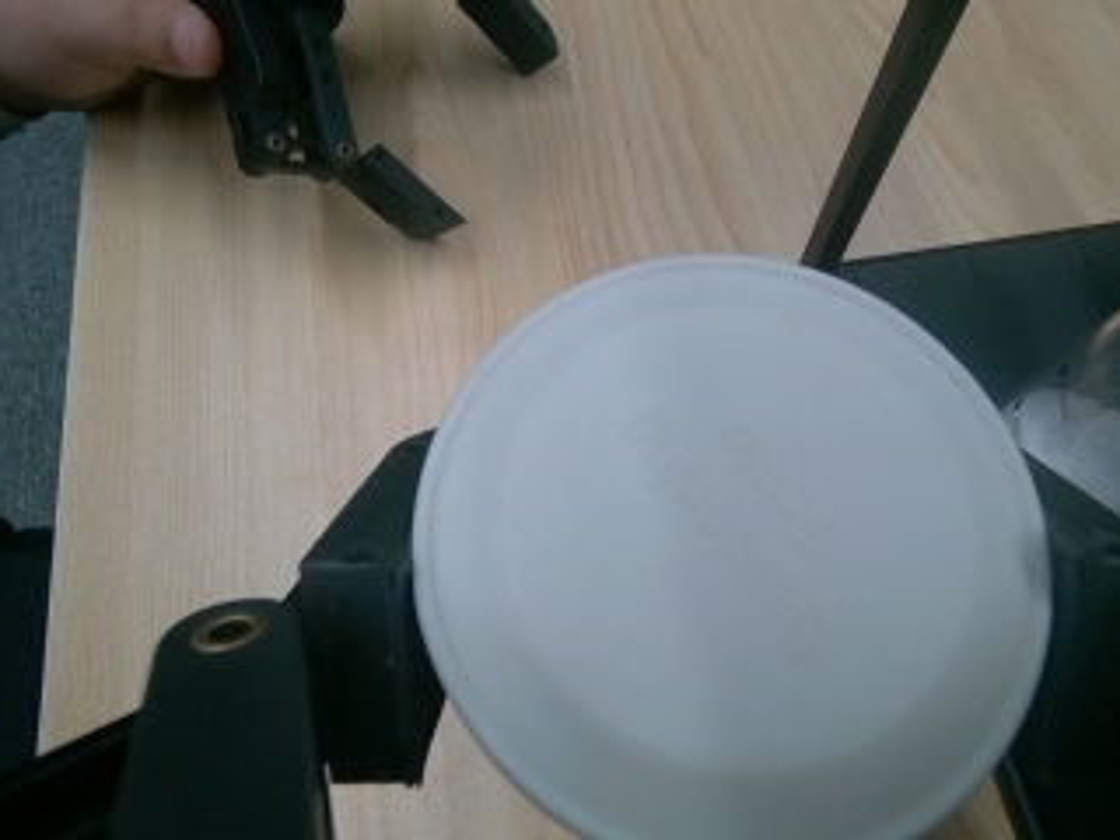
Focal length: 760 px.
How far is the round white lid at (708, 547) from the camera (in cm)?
7.4
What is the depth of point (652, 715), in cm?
6.8
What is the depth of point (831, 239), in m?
0.249
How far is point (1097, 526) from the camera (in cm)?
7.6
